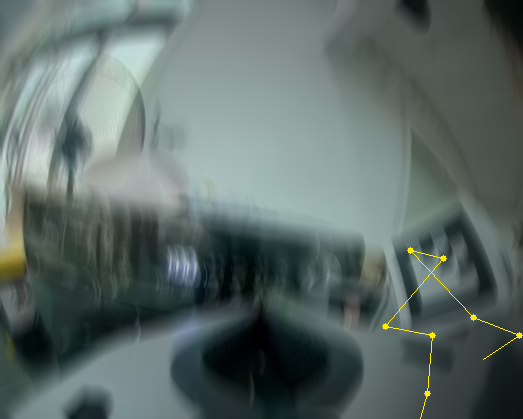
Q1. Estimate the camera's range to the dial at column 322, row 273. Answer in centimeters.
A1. 18.8 cm from the camera.

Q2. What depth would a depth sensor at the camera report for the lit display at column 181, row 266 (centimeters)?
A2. The camera is 15.4 cm from the lit display at column 181, row 266.

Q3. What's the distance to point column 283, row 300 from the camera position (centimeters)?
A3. Its depth is about 18.7 cm.

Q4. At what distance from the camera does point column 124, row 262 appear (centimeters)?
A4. I'd estimate 13.6 cm.

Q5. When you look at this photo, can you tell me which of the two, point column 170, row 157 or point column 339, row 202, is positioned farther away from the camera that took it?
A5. The more distant is point column 339, row 202.

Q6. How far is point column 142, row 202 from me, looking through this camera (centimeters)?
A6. It's roughly 20.7 cm from the lens.

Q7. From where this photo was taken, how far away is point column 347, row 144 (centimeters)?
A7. About 111.1 cm from the camera.

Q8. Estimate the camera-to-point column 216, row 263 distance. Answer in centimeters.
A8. About 16.4 cm from the camera.

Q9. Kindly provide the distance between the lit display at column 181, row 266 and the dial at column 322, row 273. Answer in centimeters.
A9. Roughly 17.1 cm.

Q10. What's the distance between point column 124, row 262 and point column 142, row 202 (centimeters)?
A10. About 10.2 cm apart.

